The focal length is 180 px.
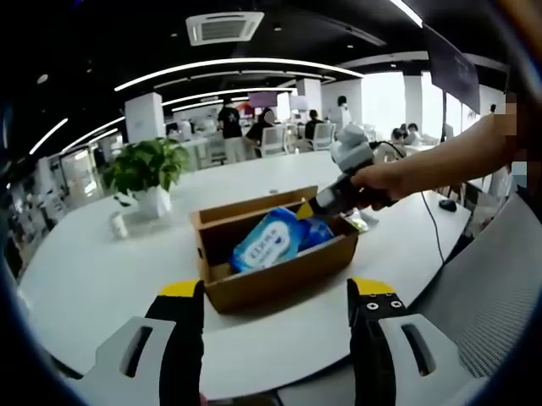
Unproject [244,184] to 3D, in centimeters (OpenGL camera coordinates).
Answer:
(-15.0, 7.4, -81.0)

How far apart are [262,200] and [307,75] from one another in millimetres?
6815

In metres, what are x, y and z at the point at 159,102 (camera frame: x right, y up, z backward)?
(-3.941, 3.297, -4.388)

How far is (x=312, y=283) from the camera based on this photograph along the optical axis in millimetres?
315

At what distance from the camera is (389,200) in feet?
0.853

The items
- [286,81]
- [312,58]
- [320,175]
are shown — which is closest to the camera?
[320,175]

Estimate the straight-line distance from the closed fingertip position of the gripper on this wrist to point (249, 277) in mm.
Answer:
137

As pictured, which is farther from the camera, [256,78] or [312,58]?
[256,78]

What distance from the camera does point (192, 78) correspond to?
3.996 metres

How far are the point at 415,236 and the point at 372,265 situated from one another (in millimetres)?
192

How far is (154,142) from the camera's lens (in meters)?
0.446

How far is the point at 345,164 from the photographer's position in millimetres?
269

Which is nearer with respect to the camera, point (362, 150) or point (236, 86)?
point (362, 150)

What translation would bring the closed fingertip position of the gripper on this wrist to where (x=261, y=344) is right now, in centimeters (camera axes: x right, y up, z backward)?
(-2.2, -17.0, -8.5)

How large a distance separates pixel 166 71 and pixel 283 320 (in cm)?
466.8

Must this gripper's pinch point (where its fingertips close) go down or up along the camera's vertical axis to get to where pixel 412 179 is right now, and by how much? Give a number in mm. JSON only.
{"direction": "up", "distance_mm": 81}

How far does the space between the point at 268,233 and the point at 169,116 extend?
7334mm

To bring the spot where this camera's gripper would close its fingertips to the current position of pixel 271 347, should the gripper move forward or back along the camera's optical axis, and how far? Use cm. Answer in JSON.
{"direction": "forward", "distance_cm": 8.1}

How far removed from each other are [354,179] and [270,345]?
0.958 ft

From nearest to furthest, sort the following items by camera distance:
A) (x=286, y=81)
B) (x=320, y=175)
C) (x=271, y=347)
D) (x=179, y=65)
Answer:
(x=271, y=347)
(x=320, y=175)
(x=179, y=65)
(x=286, y=81)

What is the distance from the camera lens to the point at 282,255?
32.6 cm

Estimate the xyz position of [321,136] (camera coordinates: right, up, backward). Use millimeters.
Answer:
(849, 1239, -3233)

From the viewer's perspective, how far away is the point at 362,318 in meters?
0.063

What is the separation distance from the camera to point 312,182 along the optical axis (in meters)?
0.777

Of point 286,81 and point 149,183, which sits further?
point 286,81

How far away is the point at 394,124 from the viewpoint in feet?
13.189

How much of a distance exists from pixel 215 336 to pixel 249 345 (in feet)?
0.194
